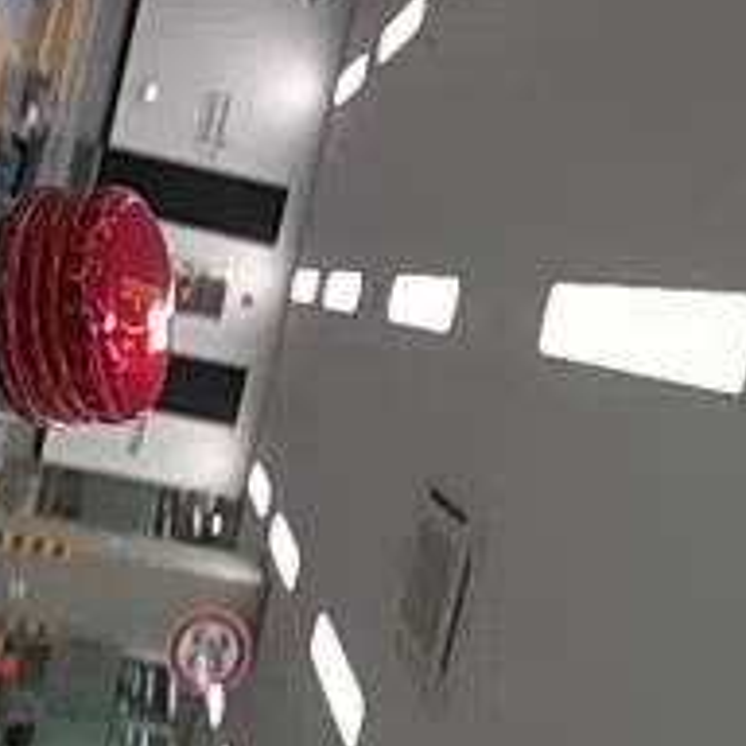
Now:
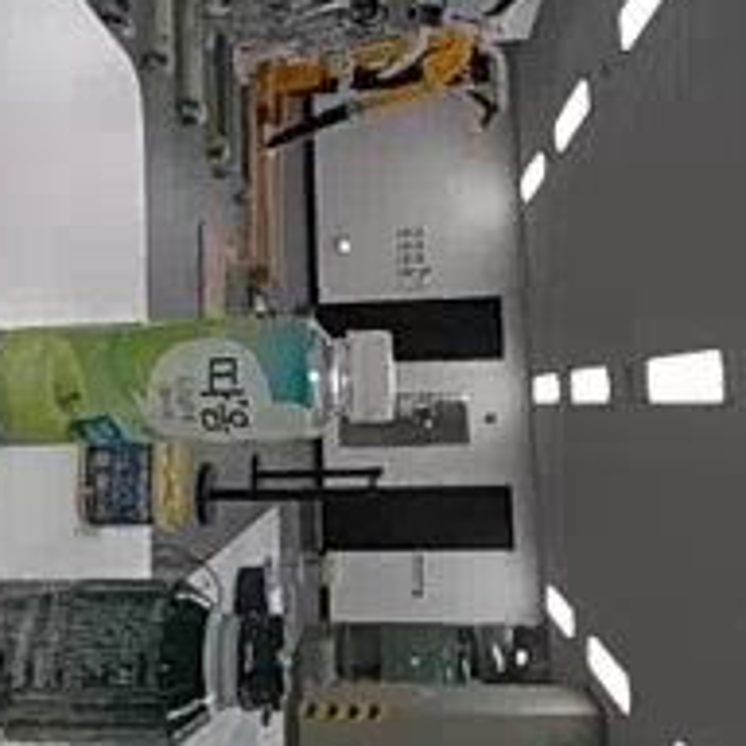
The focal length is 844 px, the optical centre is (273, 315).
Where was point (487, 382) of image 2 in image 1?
[254, 265]
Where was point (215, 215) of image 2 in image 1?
[3, 1]
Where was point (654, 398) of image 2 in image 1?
[391, 316]
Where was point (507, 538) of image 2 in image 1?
[231, 415]
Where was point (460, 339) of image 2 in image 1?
[239, 218]
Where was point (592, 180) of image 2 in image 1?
[401, 98]
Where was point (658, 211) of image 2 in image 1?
[447, 141]
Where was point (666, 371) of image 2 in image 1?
[409, 290]
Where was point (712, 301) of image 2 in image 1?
[466, 236]
